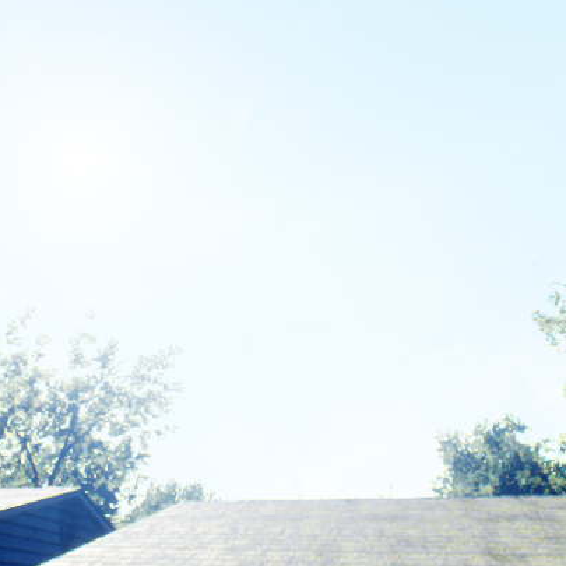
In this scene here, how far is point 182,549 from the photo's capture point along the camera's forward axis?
9785 mm

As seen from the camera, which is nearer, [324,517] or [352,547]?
[352,547]

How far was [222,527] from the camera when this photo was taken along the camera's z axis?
1149cm

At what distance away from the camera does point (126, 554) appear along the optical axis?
9668 millimetres

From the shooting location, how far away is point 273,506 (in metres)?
13.6

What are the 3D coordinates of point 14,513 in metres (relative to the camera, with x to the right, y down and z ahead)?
(-6.83, 5.75, 11.20)

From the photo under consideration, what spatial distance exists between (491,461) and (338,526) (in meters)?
66.7

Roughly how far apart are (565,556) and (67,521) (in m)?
12.7

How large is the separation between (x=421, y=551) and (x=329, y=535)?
6.87ft

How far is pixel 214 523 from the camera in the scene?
39.3 feet

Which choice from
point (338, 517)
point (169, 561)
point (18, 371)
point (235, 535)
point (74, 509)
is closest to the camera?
point (169, 561)

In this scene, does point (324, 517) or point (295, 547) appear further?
point (324, 517)

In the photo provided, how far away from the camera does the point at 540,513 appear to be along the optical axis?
11.3m

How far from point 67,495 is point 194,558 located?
6062 mm

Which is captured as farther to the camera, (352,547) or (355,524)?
(355,524)

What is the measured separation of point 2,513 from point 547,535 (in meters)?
12.0

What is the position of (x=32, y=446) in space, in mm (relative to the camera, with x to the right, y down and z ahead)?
(-22143, 14136, 38526)

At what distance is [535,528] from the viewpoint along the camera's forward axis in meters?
10.1

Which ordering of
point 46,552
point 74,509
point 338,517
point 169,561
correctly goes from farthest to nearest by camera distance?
point 74,509 > point 46,552 > point 338,517 > point 169,561

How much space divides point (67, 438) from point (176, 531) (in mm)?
29874

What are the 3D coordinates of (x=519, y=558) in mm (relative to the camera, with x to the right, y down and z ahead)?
(3863, 4552, 8404)

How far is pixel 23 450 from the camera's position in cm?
3949

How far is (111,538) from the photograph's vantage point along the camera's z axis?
10964 mm
